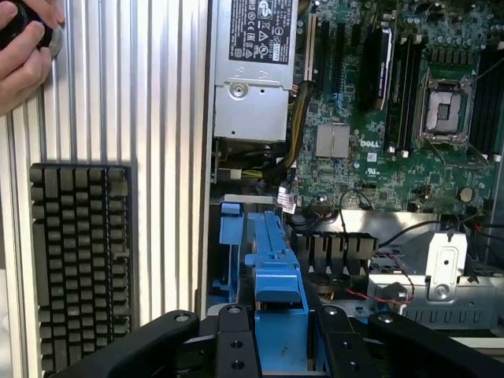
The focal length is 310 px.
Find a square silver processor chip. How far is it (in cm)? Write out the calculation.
Location: (333, 137)
Opposite edges: (332, 157), (333, 124)
Size in pixels = √((333 - 332)² + (157 - 124)²) = 33 px
Actual size ≈ 4.3 cm
Depth = focal length · actual size / size in pixels = 310 · 4.3 / 33 = 40.4 cm
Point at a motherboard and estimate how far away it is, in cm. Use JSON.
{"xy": [405, 117], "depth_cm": 41.1}
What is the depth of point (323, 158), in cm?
42.1
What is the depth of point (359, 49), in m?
0.41
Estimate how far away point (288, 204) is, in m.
0.37
